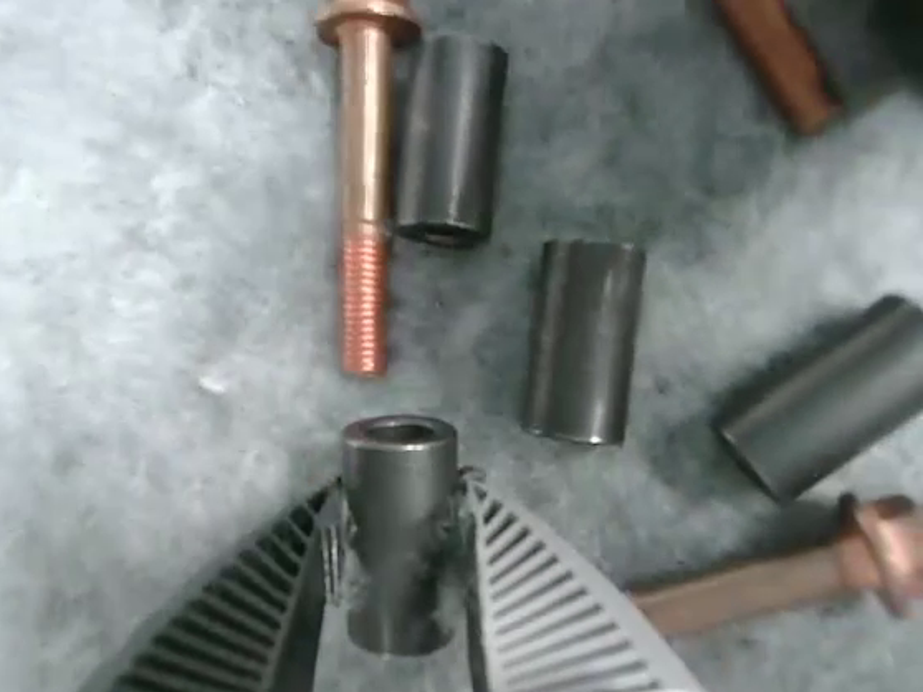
Input: Where along the depth axis is the short black sleeve located at x=397, y=533, counting from the camera? Round it. Spell it out.
Output: Five inches.
Input: How about the short black sleeve located at x=397, y=533, does it exceed 2 inches across?
Output: Nope.
Input: what depth is the copper bolt located at x=361, y=184 at
Round it. Spell it out.
Output: Five inches.
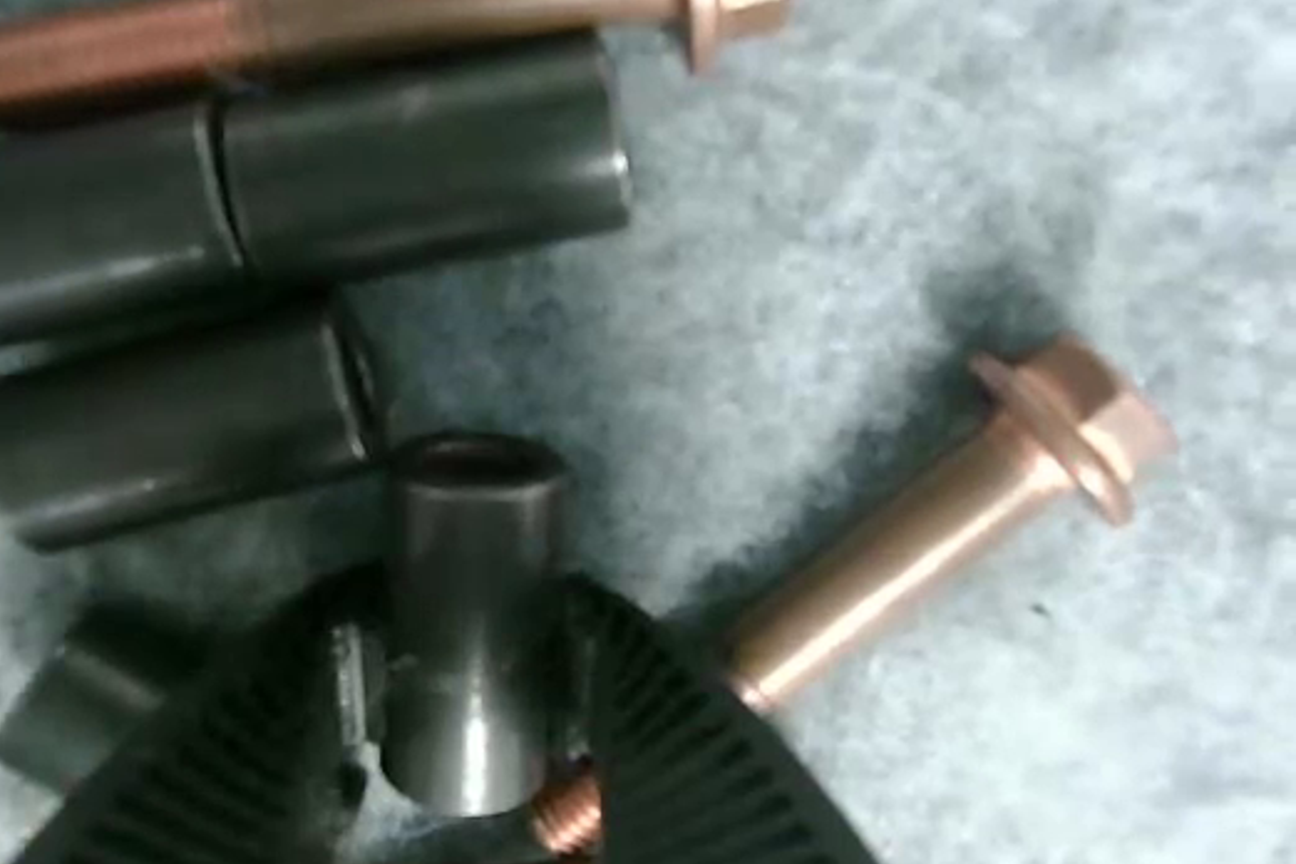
Input: Where along the depth axis is the short dark sleeve located at x=472, y=594, counting from the camera? Round it. Spell it out.
Output: Four inches.
Input: what depth is the long copper hex-flanged bolt located at x=381, y=1 at
Round it. Spell it out.
Output: Four inches.
